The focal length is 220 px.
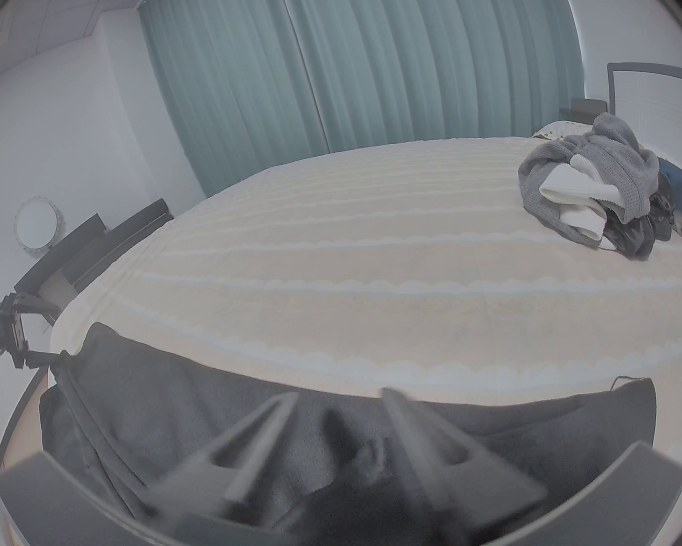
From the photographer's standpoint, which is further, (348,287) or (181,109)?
(181,109)

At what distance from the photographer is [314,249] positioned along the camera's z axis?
268 mm

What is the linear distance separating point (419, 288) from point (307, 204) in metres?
0.322

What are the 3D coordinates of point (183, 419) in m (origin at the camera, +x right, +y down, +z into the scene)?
(-0.114, 0.106, 0.114)

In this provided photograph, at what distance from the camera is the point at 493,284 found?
0.517ft

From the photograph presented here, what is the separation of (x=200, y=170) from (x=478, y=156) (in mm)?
2551

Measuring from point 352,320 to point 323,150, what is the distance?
1631 millimetres

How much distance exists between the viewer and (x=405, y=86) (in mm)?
1065

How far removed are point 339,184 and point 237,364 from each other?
45.0 centimetres

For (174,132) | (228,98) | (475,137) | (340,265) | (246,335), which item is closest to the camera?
(246,335)

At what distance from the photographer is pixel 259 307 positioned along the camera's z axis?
0.662 feet

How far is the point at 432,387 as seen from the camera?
0.362 feet

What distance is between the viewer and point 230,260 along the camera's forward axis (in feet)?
0.997

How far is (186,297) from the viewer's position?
25.4 centimetres

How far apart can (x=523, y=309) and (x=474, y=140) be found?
92.3 cm

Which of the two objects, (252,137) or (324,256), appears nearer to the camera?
(324,256)

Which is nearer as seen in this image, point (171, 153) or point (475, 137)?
point (475, 137)

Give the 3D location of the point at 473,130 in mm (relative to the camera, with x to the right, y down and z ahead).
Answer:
(830, -891, 1089)

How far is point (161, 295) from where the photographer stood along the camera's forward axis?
280 mm

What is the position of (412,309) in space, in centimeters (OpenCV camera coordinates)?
(5.5, 2.8, 16.0)

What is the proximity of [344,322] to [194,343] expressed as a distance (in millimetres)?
150

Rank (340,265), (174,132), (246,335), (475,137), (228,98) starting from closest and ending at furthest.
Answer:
(246,335), (340,265), (475,137), (228,98), (174,132)

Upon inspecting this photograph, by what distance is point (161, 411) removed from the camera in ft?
0.395
